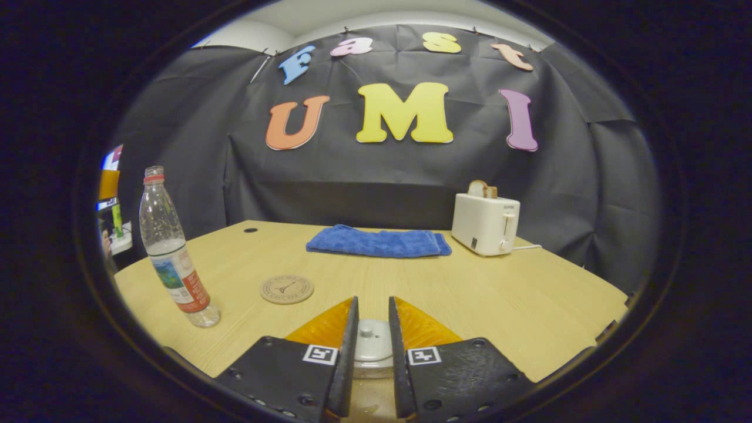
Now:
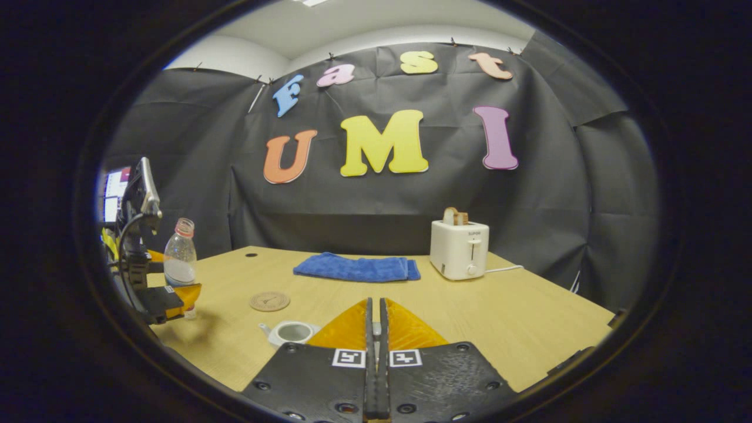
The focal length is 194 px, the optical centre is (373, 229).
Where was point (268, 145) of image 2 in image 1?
[272, 112]
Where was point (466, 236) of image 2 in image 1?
[501, 209]
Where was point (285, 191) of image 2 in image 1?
[291, 158]
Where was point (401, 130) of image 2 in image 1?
[425, 100]
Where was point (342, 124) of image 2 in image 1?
[359, 90]
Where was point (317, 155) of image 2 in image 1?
[329, 120]
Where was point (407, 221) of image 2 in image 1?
[428, 192]
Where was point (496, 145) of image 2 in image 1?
[519, 127]
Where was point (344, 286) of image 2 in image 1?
[372, 264]
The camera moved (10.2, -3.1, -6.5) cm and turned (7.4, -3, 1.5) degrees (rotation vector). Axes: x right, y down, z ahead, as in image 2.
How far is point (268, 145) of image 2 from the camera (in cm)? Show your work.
Match in image 1: (272, 112)
Lens distortion: too large to triangulate
Estimated depth ~ 87.0 cm
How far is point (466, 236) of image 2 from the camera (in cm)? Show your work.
Match in image 1: (501, 209)
Lens distortion: too large to triangulate
Estimated depth ~ 46.1 cm
